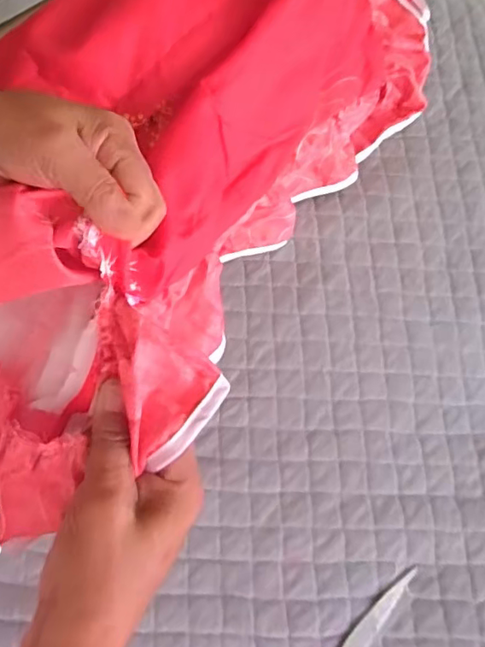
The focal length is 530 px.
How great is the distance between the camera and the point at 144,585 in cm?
26.4

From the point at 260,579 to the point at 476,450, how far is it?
203 mm

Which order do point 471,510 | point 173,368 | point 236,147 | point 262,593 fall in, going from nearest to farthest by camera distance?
point 173,368, point 236,147, point 262,593, point 471,510

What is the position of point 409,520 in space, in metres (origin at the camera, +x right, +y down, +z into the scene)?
(0.113, 0.134, 0.472)

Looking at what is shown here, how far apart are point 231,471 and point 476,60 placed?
0.478 meters

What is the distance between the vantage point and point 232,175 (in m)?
0.337

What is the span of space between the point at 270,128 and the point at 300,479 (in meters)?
0.263

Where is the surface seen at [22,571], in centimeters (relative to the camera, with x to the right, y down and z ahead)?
(-16.3, 17.3, 40.4)

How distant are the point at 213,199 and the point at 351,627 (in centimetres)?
31.8

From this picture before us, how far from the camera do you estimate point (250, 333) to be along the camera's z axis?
458 millimetres

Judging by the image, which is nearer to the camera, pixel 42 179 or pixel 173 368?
pixel 42 179

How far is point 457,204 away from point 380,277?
115mm

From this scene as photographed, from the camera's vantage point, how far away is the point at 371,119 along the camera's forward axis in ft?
1.744

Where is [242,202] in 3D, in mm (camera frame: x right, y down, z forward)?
(-2, -81, 345)

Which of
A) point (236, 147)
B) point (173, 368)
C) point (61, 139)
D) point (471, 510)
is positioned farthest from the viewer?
point (471, 510)

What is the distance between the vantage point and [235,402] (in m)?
0.454

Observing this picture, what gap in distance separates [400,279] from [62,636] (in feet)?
1.239

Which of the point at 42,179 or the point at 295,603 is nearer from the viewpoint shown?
the point at 42,179

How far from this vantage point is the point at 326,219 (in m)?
0.501

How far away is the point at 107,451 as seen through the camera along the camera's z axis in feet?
0.886

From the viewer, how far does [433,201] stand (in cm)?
53.5

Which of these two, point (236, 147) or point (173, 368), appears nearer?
point (173, 368)

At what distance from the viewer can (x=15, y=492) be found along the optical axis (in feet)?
0.940
